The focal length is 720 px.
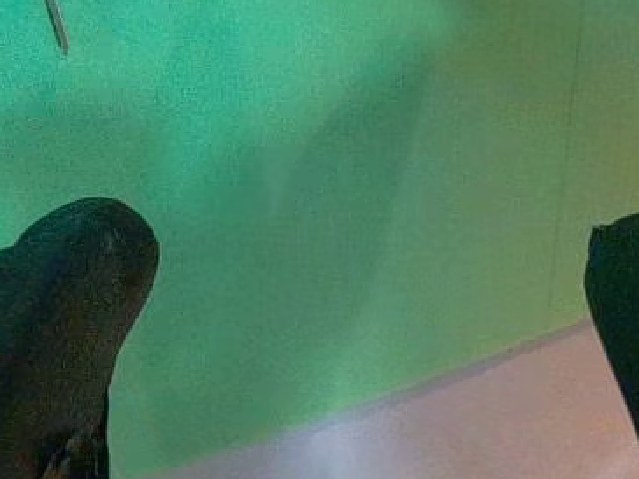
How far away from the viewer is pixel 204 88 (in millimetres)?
245

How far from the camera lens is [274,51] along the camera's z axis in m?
0.247

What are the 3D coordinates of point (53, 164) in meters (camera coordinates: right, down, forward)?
(-0.091, -0.026, 0.240)

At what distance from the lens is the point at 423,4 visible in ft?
0.843

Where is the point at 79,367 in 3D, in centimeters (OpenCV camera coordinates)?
(-2.6, 1.4, 7.7)

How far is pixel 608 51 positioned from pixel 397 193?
0.110 m

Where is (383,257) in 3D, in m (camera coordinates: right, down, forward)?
(0.028, 0.007, 0.319)

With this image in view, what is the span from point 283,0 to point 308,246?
10.5 centimetres

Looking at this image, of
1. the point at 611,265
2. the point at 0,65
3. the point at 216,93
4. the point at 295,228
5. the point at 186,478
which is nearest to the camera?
the point at 611,265

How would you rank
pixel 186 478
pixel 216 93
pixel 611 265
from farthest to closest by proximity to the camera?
pixel 186 478 > pixel 216 93 > pixel 611 265

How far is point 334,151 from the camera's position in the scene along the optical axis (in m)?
0.279

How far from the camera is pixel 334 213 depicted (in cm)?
29.5

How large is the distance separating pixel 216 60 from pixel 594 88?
0.561 ft

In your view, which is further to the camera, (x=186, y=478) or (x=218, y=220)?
(x=186, y=478)

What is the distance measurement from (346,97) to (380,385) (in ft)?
0.527

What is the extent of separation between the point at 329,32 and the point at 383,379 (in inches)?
7.30

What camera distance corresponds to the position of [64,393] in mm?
73

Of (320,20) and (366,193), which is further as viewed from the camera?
(366,193)

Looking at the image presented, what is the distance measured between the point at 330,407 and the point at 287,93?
17.1 cm

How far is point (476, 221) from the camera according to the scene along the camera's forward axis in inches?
12.93

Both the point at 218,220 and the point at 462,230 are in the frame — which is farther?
the point at 462,230

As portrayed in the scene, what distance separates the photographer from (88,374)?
3.11 inches

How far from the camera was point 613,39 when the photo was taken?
300 millimetres
